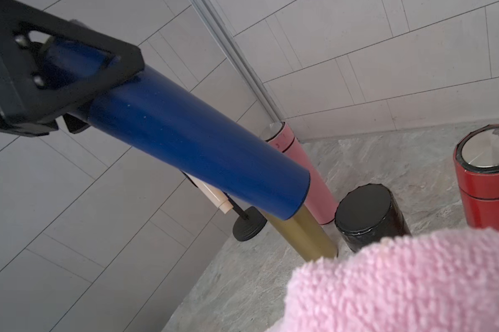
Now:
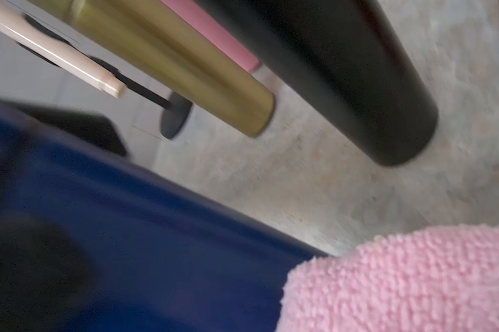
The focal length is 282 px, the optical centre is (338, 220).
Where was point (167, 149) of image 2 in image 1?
[235, 247]
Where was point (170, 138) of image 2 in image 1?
[241, 240]
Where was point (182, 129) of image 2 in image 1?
[253, 238]
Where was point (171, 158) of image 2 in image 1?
[238, 256]
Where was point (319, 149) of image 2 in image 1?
hidden
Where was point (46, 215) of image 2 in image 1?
moved
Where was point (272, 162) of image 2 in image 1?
hidden
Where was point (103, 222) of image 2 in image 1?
moved
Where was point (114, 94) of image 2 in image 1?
[225, 211]
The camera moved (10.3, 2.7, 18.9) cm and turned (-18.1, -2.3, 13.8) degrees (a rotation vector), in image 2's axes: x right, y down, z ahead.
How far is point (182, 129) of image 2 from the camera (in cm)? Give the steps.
Same point in image 1: (253, 238)
Lens distortion: small, but non-square pixels can throw off triangulation
Depth by eye ≈ 58.5 cm
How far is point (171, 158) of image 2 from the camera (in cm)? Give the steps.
Same point in image 1: (238, 256)
Lens distortion: small
Corrected for the turn = (238, 256) rotated by (18.1, 2.3, -13.8) degrees = (251, 188)
Disparity in x = 251 - 171 = 80 px
Pixels from centre = 251 - 338 = -87 px
Depth = (focal length × move right - pixels from centre × move ahead) / disparity = (282 × 10.3 - (-87) × 18.9) / 80 = (2904.6 - (-1644.3)) / 80 = 4548.9 / 80 = 56.9 cm
